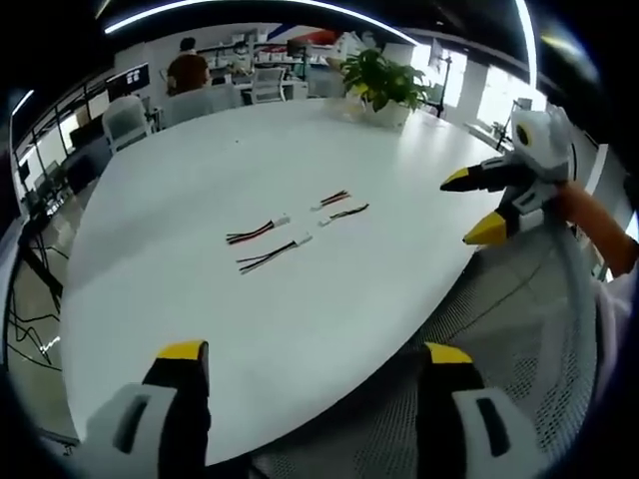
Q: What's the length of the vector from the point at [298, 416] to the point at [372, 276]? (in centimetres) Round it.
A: Looks like 17 centimetres.
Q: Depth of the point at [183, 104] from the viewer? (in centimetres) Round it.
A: Depth: 83 centimetres.
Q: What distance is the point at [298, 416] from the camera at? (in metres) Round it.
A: Roughly 0.13 metres from the viewpoint.
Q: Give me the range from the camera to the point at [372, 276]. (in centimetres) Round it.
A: It's 24 centimetres away.
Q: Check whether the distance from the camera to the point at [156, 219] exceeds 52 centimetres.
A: no
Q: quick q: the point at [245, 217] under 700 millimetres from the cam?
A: yes
